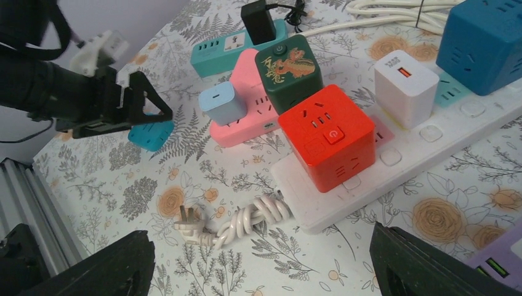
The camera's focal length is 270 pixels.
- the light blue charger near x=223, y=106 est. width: 40 mm.
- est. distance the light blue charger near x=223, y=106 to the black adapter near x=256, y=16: 142 mm.
